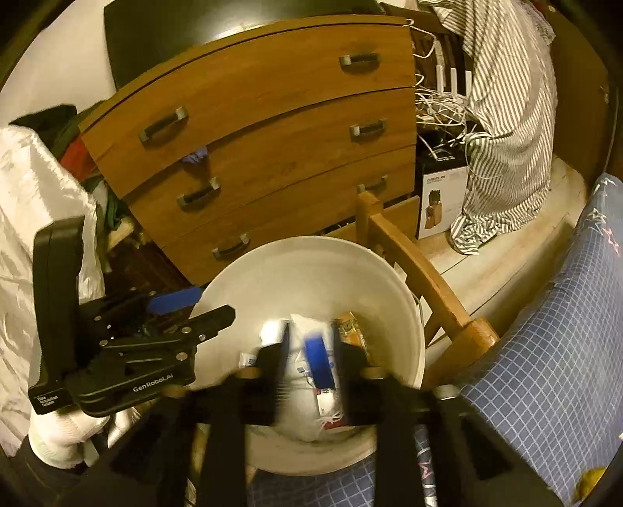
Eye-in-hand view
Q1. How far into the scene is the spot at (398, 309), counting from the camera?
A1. 22.2 centimeters

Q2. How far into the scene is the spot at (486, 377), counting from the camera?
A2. 16.5 centimeters

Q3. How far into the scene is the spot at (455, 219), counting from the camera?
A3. 81.3 centimeters

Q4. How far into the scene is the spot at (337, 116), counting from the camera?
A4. 45.0 centimeters

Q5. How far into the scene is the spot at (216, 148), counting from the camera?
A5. 40.5 centimeters

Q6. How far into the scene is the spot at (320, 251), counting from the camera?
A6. 27.3 centimeters

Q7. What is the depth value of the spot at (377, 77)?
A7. 40.0 centimeters

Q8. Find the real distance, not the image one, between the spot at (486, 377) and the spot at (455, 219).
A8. 81.9 centimeters

